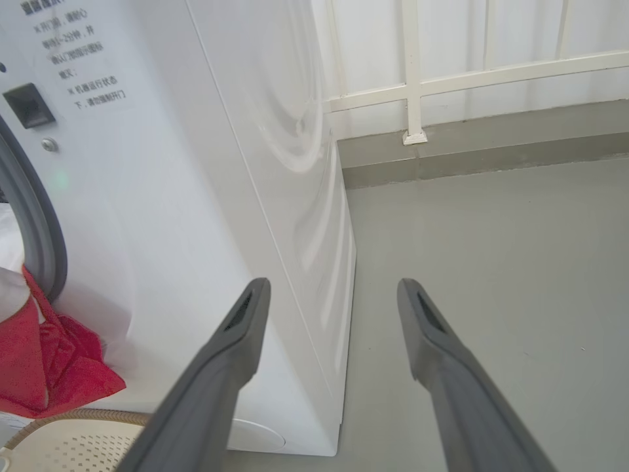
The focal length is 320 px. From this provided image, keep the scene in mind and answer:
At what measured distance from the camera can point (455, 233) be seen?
75.6 centimetres

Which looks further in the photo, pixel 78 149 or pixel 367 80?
pixel 367 80

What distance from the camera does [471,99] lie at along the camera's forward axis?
42.06 inches

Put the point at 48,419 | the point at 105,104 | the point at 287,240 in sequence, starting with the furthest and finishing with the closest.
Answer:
the point at 48,419 → the point at 287,240 → the point at 105,104

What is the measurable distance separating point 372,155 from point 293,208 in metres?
0.802

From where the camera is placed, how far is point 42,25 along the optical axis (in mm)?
145

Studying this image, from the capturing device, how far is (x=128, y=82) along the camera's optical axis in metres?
0.154

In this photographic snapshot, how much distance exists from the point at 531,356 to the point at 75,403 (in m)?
0.583

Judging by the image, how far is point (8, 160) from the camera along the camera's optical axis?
21.1 cm

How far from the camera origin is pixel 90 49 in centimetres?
14.8

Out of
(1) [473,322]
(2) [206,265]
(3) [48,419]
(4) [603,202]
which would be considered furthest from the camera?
(4) [603,202]

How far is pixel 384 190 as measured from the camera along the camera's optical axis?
3.287ft

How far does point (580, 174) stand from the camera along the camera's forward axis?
0.838m

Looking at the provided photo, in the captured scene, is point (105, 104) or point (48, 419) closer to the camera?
point (105, 104)

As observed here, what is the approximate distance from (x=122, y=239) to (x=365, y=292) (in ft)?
1.680

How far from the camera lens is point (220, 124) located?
19.9 cm

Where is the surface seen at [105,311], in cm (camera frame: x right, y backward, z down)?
(-19.2, -29.3, 7.0)

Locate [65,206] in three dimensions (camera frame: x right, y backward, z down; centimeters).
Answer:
(-17.5, -22.9, -2.1)

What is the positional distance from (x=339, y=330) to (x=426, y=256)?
327mm

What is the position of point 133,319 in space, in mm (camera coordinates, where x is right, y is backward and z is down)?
(-149, -263, 69)

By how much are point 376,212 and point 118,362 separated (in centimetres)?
72.6

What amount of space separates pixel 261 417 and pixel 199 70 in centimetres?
33.0
